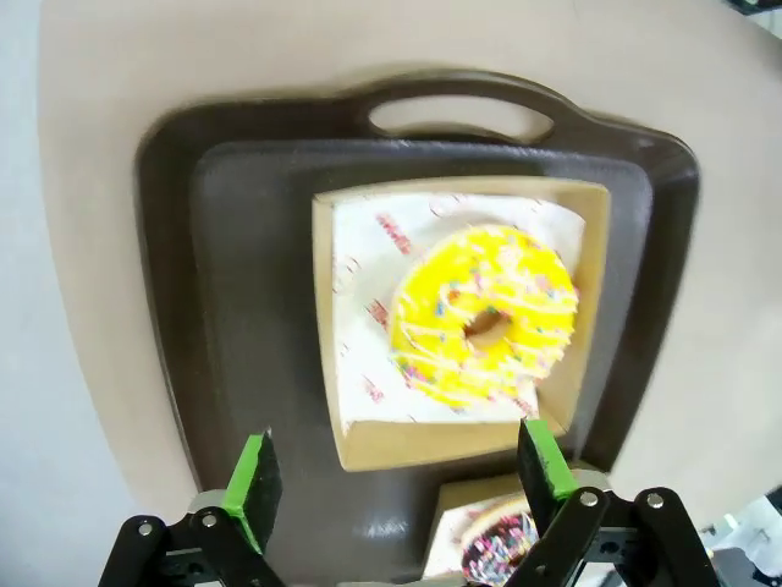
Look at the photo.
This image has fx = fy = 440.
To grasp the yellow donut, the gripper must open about 94 mm.
